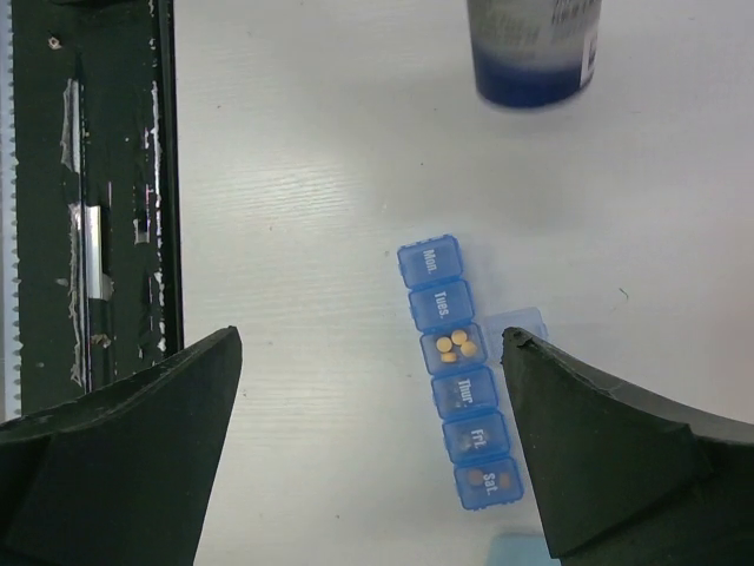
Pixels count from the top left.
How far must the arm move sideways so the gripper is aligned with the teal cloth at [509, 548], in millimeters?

Right by 86mm.

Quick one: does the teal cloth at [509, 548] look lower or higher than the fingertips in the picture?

Lower.

